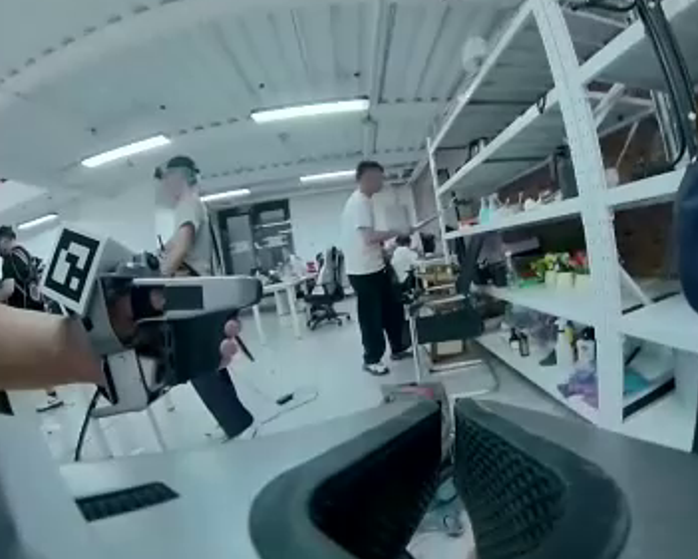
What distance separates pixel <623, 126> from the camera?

979 mm, roughly.

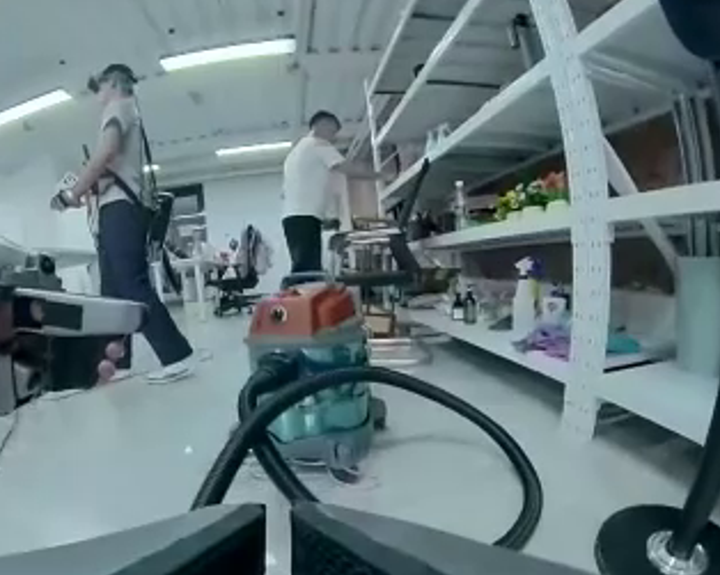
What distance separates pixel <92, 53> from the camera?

2499 mm, roughly.

